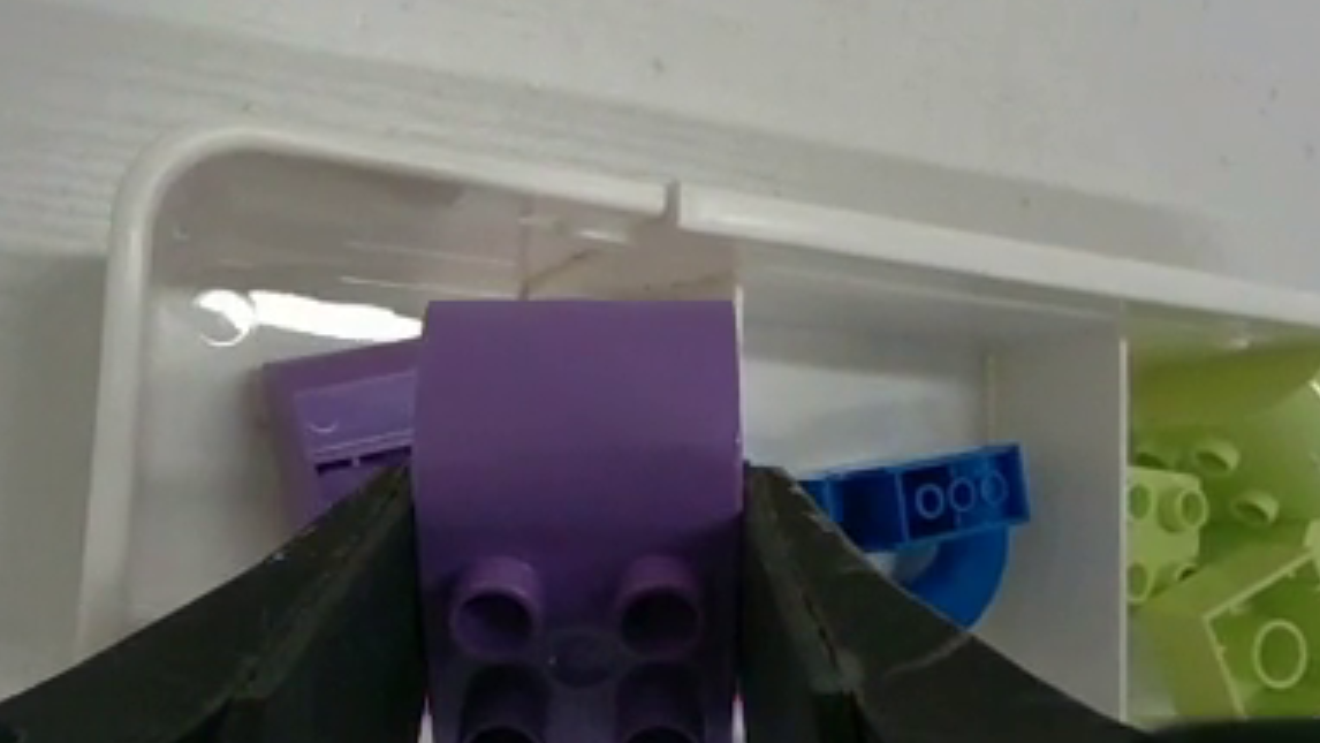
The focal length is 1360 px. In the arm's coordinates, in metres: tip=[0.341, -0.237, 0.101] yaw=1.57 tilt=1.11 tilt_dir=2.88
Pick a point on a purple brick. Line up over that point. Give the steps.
Purple brick: at (575, 450)
Spot straight below the gripper: (603, 495)
Error right in the picture ≈ -0.010 m
Error up in the picture ≈ 0.003 m
Picture right, in the arm's axes = (cos(yaw), sin(yaw)) = (cos(1.57), sin(1.57)) = (0.001, 1.000)
Picture up, in the arm's axes = (-sin(yaw), cos(yaw)) = (-1.000, 0.001)
Move = error right · picture right + error up · picture up = -0.010 · (0.001, 1.000) + 0.003 · (-1.000, 0.001) = (-0.003, -0.010) m
New position = tip + move = (0.341, -0.237) + (-0.003, -0.010) = (0.338, -0.247) m
Distance to move = √((-0.003)² + (-0.010)²) = 0.010 m
Lined up before moving (within 0.02 m)? 0.010 < 0.02, so yes
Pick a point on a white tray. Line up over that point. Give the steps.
White tray: at (900, 336)
Spot straight below the gripper: (603, 495)
Error right in the picture ≈ 0.103 m
Error up in the picture ≈ 0.037 m
Picture right, in the arm's axes = (cos(yaw), sin(yaw)) = (cos(1.57), sin(1.57)) = (0.001, 1.000)
Picture up, in the arm's axes = (-sin(yaw), cos(yaw)) = (-1.000, 0.001)
Move = error right · picture right + error up · picture up = 0.103 · (0.001, 1.000) + 0.037 · (-1.000, 0.001) = (-0.037, 0.103) m
New position = tip + move = (0.341, -0.237) + (-0.037, 0.103) = (0.304, -0.134) m
Distance to move = √((-0.037)² + 0.103²) = 0.109 m
Lined up before moving (within 0.02 m)? 0.109 ≥ 0.02, so no
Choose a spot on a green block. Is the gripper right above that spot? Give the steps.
Green block: at (1252, 647)
Spot straight below the gripper: (603, 495)
Error right in the picture ≈ 0.161 m
Error up in the picture ≈ -0.026 m
Picture right, in the arm's axes = (cos(yaw), sin(yaw)) = (cos(1.57), sin(1.57)) = (0.001, 1.000)
Picture up, in the arm's axes = (-sin(yaw), cos(yaw)) = (-1.000, 0.001)
Move = error right · picture right + error up · picture up = 0.161 · (0.001, 1.000) + (-0.026) · (-1.000, 0.001) = (0.026, 0.161) m
New position = tip + move = (0.341, -0.237) + (0.026, 0.161) = (0.367, -0.076) m
Distance to move = √(0.026² + 0.161²) = 0.163 m
Lined up (within 0.02 m)? 0.163 ≥ 0.02, so no
